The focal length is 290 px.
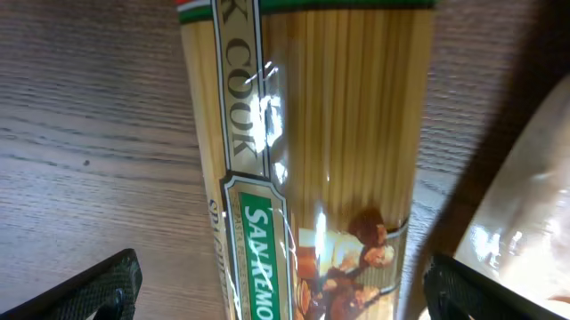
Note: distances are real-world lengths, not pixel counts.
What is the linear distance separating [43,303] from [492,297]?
0.10 metres

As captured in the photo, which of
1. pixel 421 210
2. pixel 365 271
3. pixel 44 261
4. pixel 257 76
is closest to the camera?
pixel 257 76

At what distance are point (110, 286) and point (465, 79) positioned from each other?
13.8 cm

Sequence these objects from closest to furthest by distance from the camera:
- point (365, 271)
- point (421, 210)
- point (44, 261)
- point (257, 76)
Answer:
point (257, 76), point (365, 271), point (421, 210), point (44, 261)

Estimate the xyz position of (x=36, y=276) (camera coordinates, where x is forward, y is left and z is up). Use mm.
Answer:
(174, 150, -71)

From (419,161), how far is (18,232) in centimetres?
21.6

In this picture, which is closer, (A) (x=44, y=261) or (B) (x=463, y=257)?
(B) (x=463, y=257)

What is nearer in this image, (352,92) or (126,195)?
(352,92)

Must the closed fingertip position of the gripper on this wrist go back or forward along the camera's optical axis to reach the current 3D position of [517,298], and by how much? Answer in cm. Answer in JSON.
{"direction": "back", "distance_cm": 3.1}

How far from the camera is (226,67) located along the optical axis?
0.09 meters

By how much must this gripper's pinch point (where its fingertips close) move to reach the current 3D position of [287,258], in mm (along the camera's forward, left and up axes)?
(8, -2, -1)

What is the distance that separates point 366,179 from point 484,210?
0.191 feet

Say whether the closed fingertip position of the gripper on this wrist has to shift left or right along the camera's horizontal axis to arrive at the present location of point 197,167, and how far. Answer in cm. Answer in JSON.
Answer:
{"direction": "left", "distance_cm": 4.0}

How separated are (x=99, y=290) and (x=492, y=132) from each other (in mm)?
145

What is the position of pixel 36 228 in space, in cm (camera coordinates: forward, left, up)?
(16.0, 13.7, -3.9)

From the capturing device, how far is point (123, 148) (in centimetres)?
13.5

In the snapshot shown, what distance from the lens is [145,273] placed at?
163 mm

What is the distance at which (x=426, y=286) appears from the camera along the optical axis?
0.09 metres

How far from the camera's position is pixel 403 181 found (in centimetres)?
9.9

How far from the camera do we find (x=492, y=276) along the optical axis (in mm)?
114

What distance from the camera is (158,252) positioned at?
0.16m

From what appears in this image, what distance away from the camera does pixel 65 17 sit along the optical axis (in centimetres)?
11.6

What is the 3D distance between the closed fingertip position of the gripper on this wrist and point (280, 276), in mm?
16

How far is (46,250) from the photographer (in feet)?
0.54

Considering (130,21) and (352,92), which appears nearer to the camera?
(352,92)

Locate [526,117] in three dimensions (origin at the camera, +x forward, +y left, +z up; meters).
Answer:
(0.111, -0.095, 0.016)

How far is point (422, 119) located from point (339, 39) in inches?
2.32
